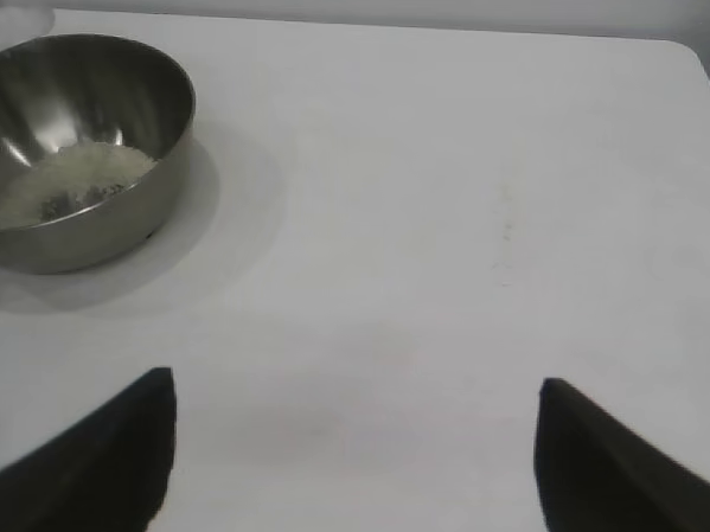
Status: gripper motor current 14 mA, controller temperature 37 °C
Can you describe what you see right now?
I see a shiny metal bowl holding some white, grainy contents on a mostly empty white table, with two dark gripper fingers at the bottom of the view.

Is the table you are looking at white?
Yes, the table is white.

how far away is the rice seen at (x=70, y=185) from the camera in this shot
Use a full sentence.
The range from the camera to the rice seen at (x=70, y=185) is 48.3 centimetres.

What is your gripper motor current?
My gripper motor current is 14 mA.

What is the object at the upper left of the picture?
A metal bowl

